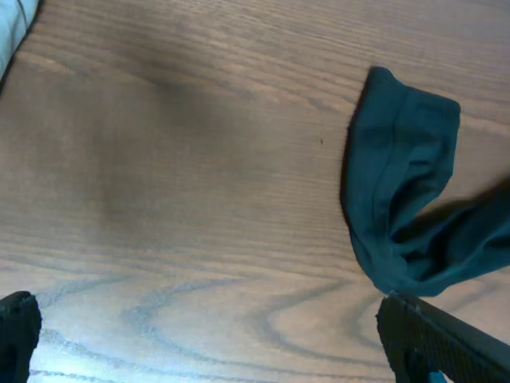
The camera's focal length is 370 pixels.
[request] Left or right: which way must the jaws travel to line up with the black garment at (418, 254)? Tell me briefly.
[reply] Confirmed: right.
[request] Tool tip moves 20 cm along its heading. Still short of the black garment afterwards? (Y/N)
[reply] Y
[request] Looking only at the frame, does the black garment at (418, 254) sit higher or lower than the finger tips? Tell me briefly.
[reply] The black garment at (418, 254) is higher in the frame.
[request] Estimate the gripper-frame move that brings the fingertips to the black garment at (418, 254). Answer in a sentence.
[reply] Move 22.1 cm right, 16.7 cm down and 24.2 cm forward.
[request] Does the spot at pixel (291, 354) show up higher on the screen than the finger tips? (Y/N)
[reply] N.
